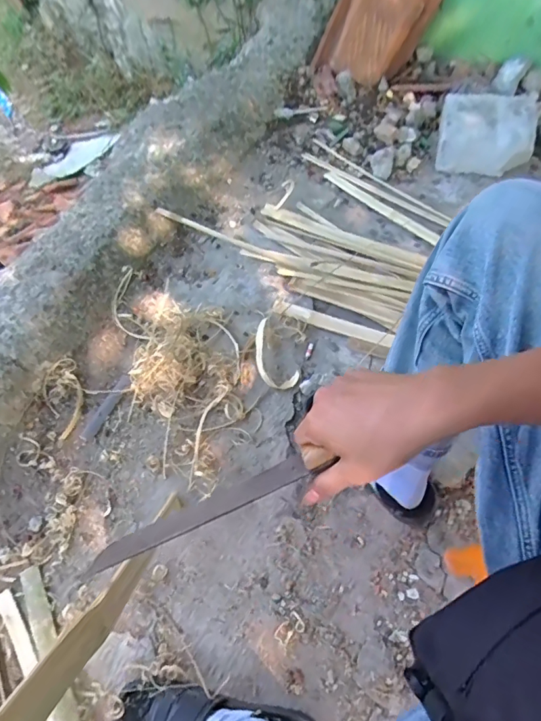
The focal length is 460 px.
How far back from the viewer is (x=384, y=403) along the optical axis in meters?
0.344

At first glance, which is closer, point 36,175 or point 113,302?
point 113,302

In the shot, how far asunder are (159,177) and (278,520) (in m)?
0.862

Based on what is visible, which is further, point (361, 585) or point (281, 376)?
point (281, 376)

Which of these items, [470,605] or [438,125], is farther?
[438,125]

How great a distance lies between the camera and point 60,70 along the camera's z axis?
2.361 meters

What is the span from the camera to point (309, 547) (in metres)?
0.757

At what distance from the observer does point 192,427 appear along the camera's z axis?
0.875m

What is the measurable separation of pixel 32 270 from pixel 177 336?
34.9cm

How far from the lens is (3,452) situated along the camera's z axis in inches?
33.30

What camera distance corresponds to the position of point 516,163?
117.5 cm

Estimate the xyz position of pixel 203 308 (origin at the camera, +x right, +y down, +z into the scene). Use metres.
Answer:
(-0.145, -0.112, 0.996)

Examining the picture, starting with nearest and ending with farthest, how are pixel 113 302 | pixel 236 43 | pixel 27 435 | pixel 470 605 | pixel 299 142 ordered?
1. pixel 470 605
2. pixel 27 435
3. pixel 113 302
4. pixel 299 142
5. pixel 236 43

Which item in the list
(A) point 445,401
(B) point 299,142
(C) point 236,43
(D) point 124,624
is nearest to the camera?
(A) point 445,401

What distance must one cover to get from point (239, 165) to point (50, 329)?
0.691 m

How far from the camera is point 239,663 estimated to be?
674 mm

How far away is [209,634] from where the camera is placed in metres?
0.698

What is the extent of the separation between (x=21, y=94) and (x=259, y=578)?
2.643 meters

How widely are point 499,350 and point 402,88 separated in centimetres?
127.1

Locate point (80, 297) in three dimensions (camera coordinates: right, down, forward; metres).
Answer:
(-0.405, -0.133, 0.987)

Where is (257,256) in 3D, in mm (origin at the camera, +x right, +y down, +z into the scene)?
(-30, -235, 1044)

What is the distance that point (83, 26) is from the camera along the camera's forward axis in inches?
89.17

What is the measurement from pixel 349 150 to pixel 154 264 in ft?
2.084
